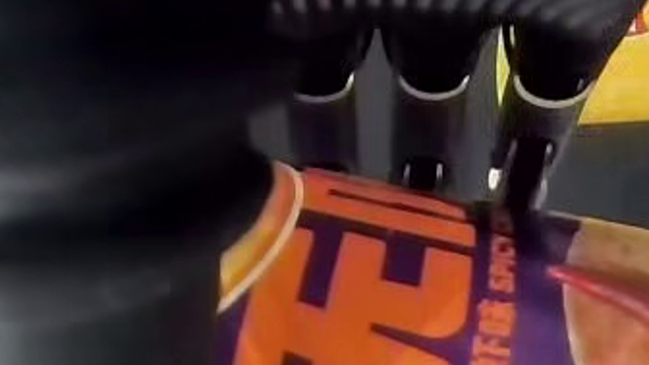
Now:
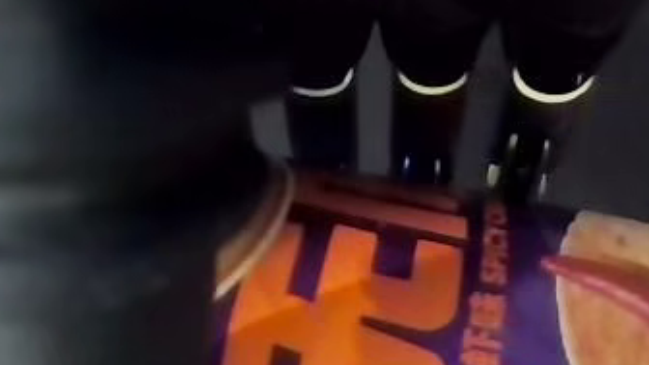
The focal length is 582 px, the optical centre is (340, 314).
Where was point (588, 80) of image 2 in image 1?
on the gripper
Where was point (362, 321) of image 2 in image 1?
moved
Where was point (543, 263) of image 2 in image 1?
moved
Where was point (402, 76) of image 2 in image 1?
on the gripper
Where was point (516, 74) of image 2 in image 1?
on the gripper
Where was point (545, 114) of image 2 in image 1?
on the gripper
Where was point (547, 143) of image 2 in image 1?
on the gripper
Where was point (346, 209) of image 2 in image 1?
on the gripper
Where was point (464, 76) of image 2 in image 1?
on the gripper
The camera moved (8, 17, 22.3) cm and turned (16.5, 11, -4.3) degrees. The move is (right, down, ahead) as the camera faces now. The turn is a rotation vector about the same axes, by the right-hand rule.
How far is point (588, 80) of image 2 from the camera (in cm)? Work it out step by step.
Match in image 1: it moves with the camera, so can't triangulate
Depth ≈ 10.5 cm
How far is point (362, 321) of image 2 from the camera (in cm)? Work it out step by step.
Match in image 1: it moved, so can't triangulate
Depth ≈ 8.9 cm
